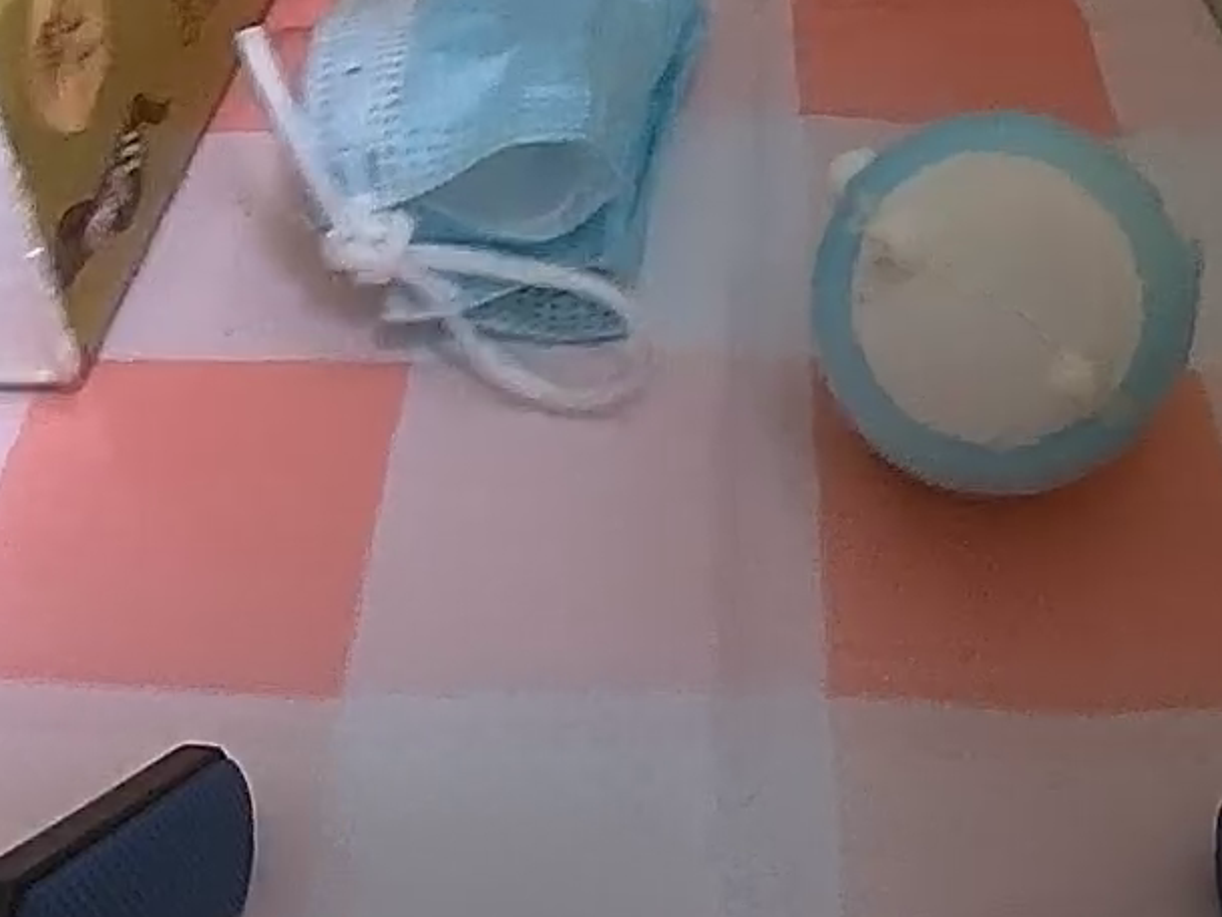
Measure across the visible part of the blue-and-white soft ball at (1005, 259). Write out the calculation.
True size ≈ 4.4 cm
Opposite edges: (1005, 111), (1005, 497)
Size in the image = 497 − 111 = 386 px
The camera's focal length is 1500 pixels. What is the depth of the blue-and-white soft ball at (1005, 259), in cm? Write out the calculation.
Distance = focal length × true size / size in the image = 1500 × 4.4 / 386 = 17.1 cm
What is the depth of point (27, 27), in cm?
17.0
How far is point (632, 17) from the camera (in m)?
0.220
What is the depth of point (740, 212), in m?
0.228
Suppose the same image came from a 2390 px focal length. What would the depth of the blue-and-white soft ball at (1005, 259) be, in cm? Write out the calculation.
Distance = focal length × true size / size in the image = 2390 × 4.4 / 386 = 27.2 cm
